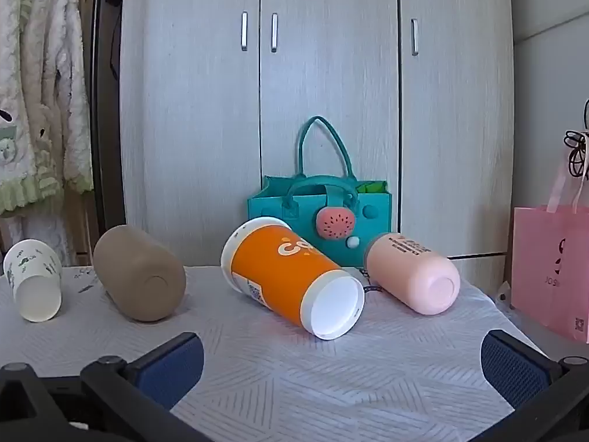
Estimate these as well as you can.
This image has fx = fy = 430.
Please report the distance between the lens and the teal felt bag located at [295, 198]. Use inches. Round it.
34 in

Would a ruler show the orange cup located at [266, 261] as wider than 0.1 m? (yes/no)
no

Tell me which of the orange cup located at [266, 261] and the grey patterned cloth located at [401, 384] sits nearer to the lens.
the grey patterned cloth

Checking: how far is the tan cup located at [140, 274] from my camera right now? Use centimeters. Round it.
36 cm

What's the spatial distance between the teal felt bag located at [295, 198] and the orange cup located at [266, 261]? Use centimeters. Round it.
48 cm

